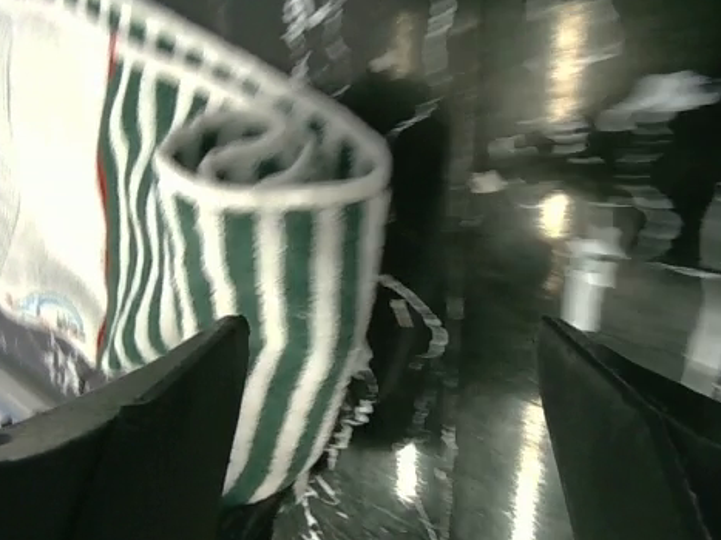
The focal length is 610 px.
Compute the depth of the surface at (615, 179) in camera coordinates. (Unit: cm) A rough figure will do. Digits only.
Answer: 15
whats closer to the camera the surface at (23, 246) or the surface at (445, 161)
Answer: surface at (445, 161)
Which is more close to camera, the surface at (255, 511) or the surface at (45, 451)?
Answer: surface at (45, 451)
